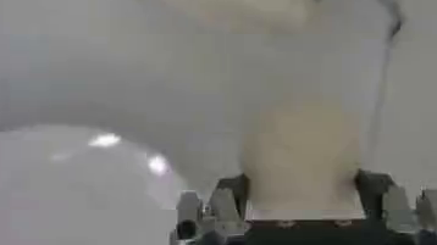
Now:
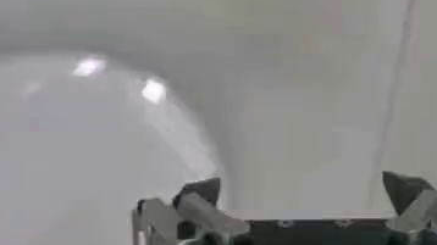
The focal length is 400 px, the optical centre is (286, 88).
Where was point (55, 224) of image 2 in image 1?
out of view
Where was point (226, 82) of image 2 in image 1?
[217, 152]
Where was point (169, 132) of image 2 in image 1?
[164, 199]
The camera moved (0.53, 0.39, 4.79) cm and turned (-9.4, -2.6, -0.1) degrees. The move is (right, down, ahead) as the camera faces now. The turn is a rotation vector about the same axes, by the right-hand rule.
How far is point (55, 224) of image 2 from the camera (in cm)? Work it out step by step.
Same point in image 1: out of view, so can't triangulate
Estimated depth ≈ 36.2 cm
